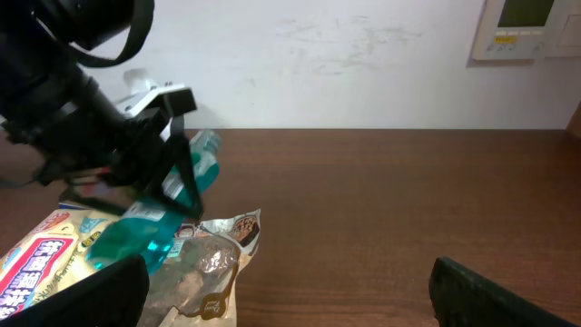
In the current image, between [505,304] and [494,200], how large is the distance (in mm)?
419

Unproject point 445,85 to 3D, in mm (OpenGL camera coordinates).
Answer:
(315, 153, -586)

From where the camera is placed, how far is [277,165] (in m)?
0.497

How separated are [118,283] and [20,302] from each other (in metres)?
0.254

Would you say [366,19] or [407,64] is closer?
[366,19]

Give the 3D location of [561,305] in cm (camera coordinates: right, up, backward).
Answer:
(25.0, -13.1, -26.7)

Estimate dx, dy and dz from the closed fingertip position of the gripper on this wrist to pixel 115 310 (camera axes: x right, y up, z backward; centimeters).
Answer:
(-4.7, -0.5, 1.5)

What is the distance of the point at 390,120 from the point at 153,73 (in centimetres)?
49.7

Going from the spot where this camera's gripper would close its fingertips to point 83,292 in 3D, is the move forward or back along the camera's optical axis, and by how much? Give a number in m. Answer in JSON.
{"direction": "back", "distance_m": 0.028}

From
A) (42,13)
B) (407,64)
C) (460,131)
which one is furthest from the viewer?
(460,131)

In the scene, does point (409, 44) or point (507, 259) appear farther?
point (409, 44)

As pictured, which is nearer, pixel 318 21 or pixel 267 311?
pixel 267 311

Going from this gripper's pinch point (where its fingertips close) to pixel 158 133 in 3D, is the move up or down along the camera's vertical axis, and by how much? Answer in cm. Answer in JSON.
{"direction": "up", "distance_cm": 5.7}

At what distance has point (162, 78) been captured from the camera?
23.34 inches

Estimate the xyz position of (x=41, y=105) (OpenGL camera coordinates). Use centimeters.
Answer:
(-15.2, 3.5, -18.0)

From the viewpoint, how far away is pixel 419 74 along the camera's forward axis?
1.893 feet

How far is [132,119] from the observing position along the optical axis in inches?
9.27

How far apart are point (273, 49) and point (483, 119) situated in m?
0.461

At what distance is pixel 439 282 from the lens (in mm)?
89

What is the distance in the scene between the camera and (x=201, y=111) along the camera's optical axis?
0.625m

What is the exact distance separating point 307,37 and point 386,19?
14.5 cm

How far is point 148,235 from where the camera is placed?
0.238 metres

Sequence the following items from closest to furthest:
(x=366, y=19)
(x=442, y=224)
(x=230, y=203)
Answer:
(x=442, y=224) < (x=230, y=203) < (x=366, y=19)

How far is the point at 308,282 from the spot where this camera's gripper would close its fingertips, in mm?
217

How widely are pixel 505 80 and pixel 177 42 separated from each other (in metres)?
0.644

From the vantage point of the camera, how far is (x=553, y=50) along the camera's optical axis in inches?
21.34

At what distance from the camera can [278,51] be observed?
1.844 ft
